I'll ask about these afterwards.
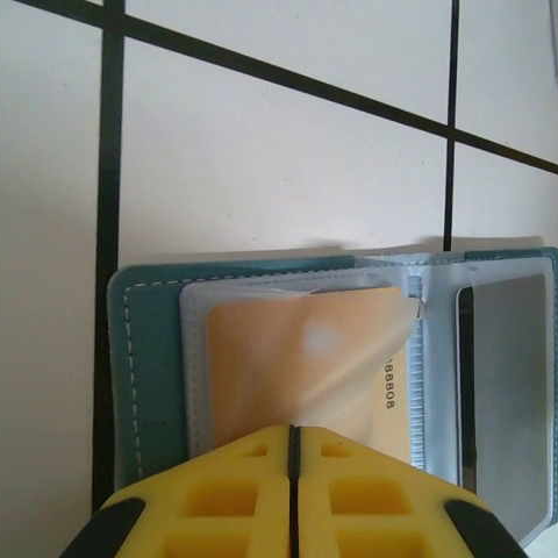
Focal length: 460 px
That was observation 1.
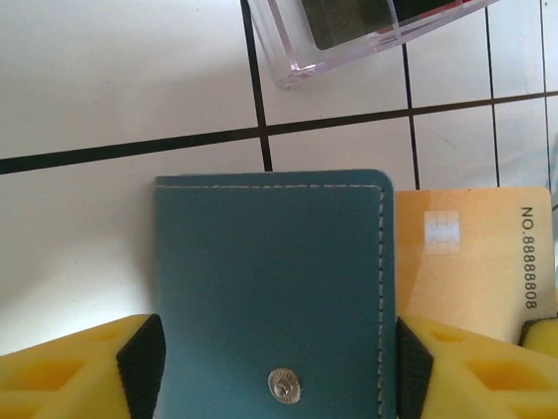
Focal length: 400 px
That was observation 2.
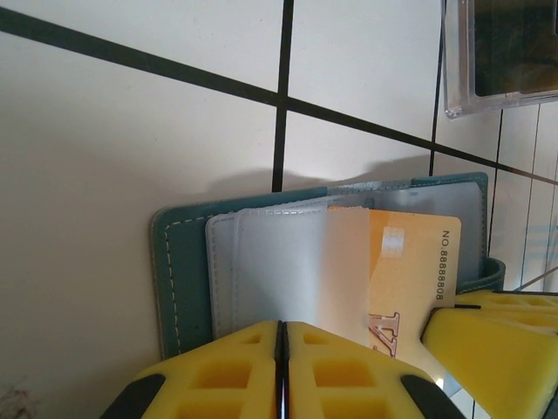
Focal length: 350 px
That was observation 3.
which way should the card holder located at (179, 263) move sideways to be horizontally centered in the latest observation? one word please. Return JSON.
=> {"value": "right"}
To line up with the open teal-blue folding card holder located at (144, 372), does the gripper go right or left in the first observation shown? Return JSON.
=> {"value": "left"}
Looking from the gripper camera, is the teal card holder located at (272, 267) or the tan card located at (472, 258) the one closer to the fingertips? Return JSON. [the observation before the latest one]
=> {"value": "teal card holder"}
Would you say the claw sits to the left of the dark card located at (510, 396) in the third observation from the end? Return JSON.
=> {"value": true}
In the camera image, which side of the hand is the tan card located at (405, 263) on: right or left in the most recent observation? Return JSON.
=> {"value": "right"}
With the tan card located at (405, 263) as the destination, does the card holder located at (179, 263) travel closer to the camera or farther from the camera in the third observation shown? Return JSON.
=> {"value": "farther"}
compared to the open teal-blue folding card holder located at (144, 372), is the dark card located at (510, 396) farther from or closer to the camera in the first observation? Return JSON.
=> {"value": "farther"}
